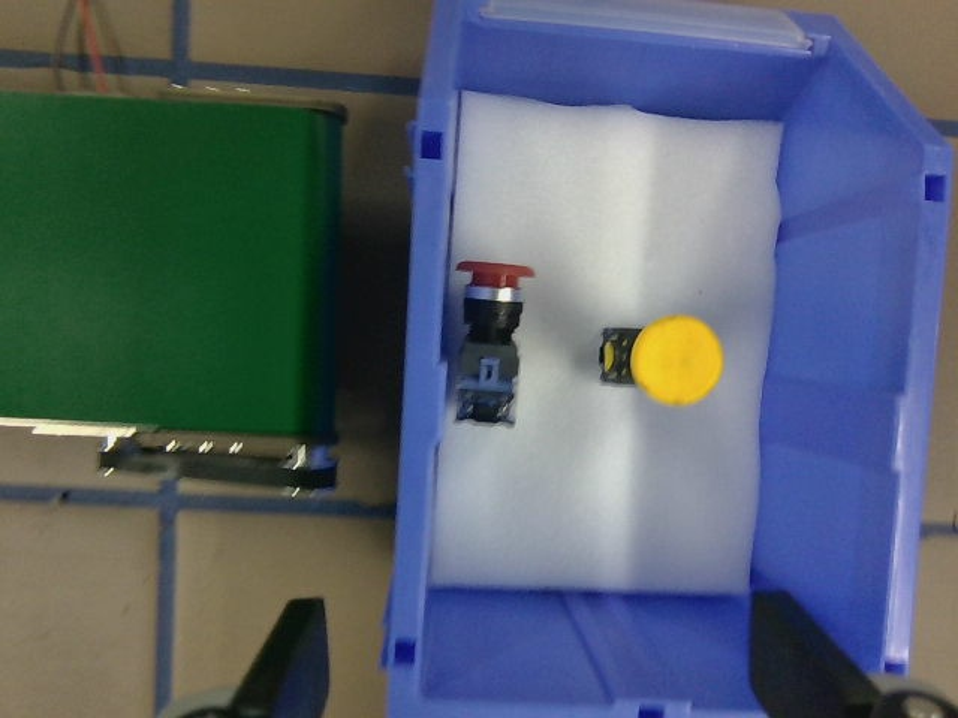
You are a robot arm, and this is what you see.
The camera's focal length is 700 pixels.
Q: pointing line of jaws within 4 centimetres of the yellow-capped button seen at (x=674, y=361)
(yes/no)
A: no
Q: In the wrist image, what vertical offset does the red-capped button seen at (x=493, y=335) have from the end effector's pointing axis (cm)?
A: up 5.0 centimetres
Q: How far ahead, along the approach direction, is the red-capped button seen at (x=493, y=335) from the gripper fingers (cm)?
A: 17.4 centimetres
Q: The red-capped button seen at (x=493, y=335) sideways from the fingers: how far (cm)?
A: left 0.7 centimetres
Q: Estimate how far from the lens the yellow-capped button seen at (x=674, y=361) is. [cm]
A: 29.1 centimetres
